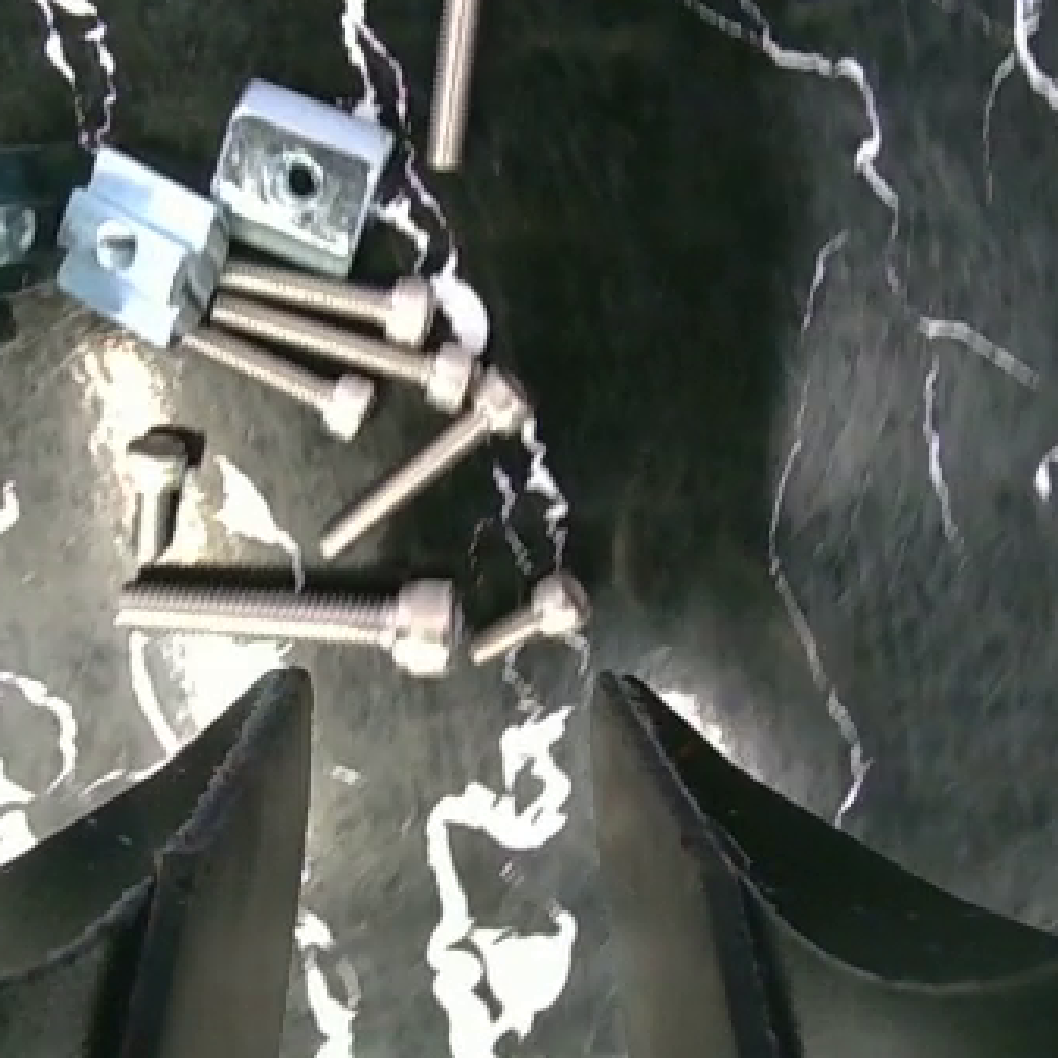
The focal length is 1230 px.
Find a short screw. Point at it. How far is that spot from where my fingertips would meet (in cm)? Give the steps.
Where the fingertips would meet: at (446, 704), depth ≈ 14.9 cm
Short screw: at (340, 403), depth ≈ 16.0 cm
Ahead = object depth - fingertip depth = 16.0 - 14.9 = 1.1 cm
Right of the fingertips ≈ -1.4 cm
Down from the fingertips ≈ -3.8 cm
Straight-line distance = sqrt(ahead^2 + right^2 + down^2) = sqrt(1.1^2 + (-1.4)^2 + (-3.8)^2) = 4.2 cm
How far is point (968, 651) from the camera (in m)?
0.172
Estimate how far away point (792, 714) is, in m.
0.177
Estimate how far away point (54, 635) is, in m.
0.182
